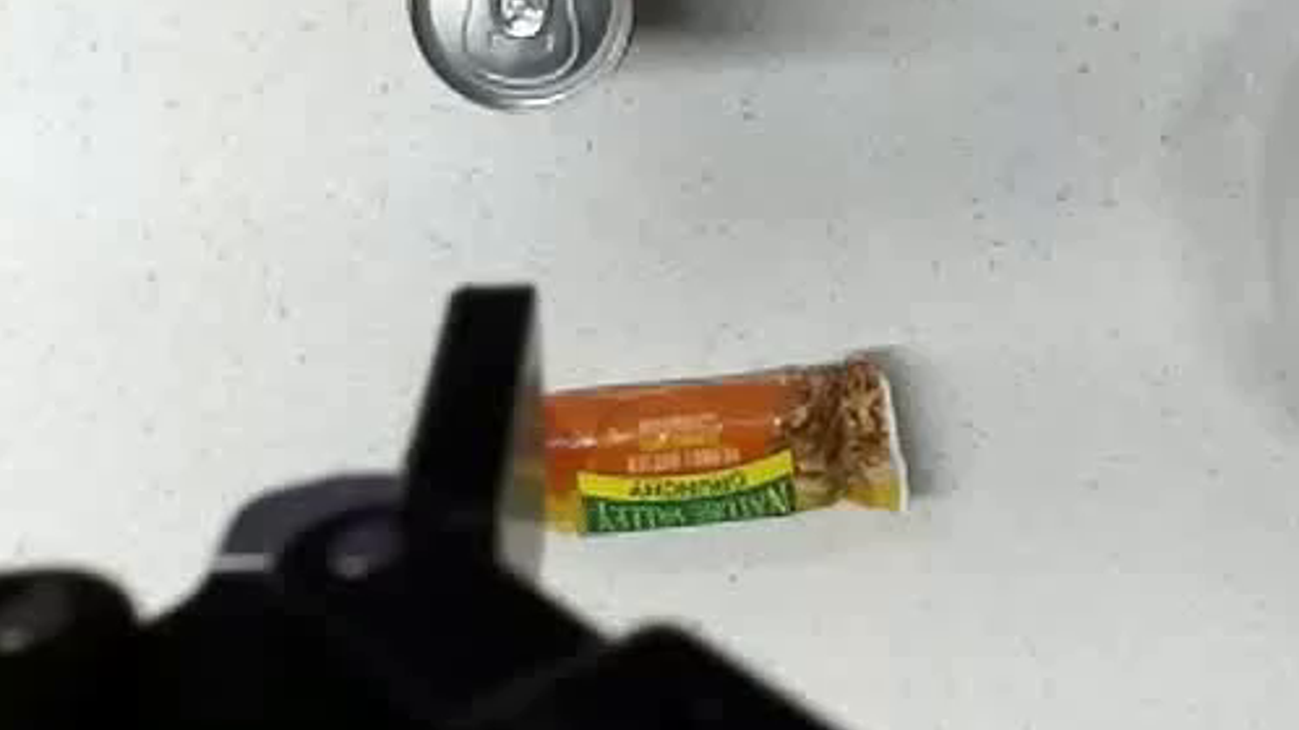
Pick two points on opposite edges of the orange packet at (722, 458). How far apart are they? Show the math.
True size ~ 4.4 cm
Endpoints: (716, 378), (728, 521)
Size in the image = sqrt((728 - 716)**2 + (521 - 378)**2) = 144 px
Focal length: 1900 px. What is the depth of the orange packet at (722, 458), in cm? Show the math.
Depth = focal length * true size / size in the image = 1900 * 4.4 / 144 = 58.1 cm
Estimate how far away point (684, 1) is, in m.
0.562
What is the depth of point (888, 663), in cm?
63.7
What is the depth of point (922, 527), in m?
0.621
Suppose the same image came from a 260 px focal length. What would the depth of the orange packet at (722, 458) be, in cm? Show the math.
Depth = focal length * true size / size in the image = 260 * 4.4 / 144 = 7.9 cm
